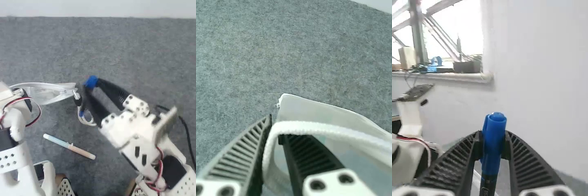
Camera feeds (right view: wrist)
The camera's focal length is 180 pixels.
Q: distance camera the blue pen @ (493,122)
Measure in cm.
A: 11.1 centimetres.
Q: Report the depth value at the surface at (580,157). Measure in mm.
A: 513 millimetres.
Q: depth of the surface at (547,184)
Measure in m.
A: 0.077 metres.
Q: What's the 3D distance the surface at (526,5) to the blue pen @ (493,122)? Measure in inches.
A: Best guess: 23.3 inches.
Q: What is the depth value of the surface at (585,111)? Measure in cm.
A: It's roughly 49.2 centimetres from the lens.
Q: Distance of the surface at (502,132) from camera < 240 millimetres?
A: Yep.
